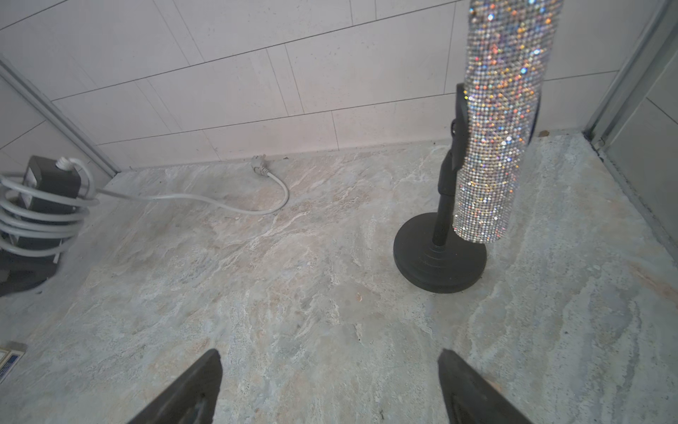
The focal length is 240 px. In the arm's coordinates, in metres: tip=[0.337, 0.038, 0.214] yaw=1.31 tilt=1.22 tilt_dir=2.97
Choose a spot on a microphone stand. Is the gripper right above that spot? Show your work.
Microphone stand: at (439, 256)
Going straight down, the gripper lands at: (375, 419)
Offset right in the image: about 0.100 m
Offset up in the image: about 0.150 m
Image right, in the arm's axes = (cos(yaw), sin(yaw)) = (cos(1.31), sin(1.31)) = (0.258, 0.966)
Image up, in the arm's axes = (-sin(yaw), cos(yaw)) = (-0.966, 0.258)
Move = offset right * image right + offset up * image up = 0.100 * (0.258, 0.966) + 0.150 * (-0.966, 0.258) = (-0.119, 0.135) m
New position = tip + move = (0.337, 0.038) + (-0.119, 0.135) = (0.218, 0.173) m
Length of the move = sqrt((-0.119)^2 + 0.135^2) = 0.180 m
Lined up (within 0.02 m)? 0.180 >= 0.02, so no
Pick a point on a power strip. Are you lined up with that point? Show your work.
Power strip: at (51, 184)
Going straight down, the gripper lands at: (375, 419)
Offset right in the image: about -0.292 m
Offset up in the image: about 0.161 m
Image right, in the arm's axes = (cos(yaw), sin(yaw)) = (cos(1.31), sin(1.31)) = (0.258, 0.966)
Image up, in the arm's axes = (-sin(yaw), cos(yaw)) = (-0.966, 0.258)
Move = offset right * image right + offset up * image up = -0.292 * (0.258, 0.966) + 0.161 * (-0.966, 0.258) = (-0.231, -0.241) m
New position = tip + move = (0.337, 0.038) + (-0.231, -0.241) = (0.106, -0.203) m
Length of the move = sqrt((-0.231)^2 + (-0.241)^2) = 0.334 m
Lined up (within 0.02 m)? 0.334 >= 0.02, so no
